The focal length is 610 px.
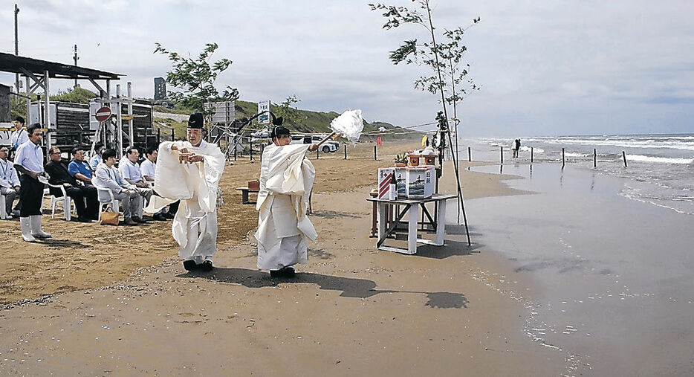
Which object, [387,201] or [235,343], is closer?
[235,343]

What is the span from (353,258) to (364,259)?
164mm

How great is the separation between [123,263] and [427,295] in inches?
164

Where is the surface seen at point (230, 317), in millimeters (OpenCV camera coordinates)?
(-1134, 1261, 5977)

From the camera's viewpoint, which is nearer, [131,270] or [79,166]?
[131,270]

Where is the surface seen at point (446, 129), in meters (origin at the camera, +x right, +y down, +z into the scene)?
(1.53, -0.91, 9.37)

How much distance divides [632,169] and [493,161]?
931 centimetres

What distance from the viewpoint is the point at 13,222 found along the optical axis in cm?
1128

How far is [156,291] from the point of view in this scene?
22.6 feet

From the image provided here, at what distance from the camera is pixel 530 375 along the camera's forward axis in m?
4.65

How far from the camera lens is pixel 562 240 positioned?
410 inches

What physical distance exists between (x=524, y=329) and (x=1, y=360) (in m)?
4.47

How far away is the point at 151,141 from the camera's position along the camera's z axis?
30.5 m

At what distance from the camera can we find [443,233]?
9820mm

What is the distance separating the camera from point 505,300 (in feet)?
22.2

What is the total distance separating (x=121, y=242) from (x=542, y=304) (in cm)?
657

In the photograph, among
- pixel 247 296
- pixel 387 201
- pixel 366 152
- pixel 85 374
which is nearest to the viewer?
pixel 85 374

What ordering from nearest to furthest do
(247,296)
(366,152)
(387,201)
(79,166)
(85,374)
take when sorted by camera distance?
(85,374) < (247,296) < (387,201) < (79,166) < (366,152)

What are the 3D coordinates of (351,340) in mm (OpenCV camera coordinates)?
(42, 1332, 5387)

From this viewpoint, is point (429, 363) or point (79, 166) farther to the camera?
point (79, 166)

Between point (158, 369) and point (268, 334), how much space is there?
1.11 meters

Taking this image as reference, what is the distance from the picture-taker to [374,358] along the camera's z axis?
4961mm

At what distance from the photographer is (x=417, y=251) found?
9281mm
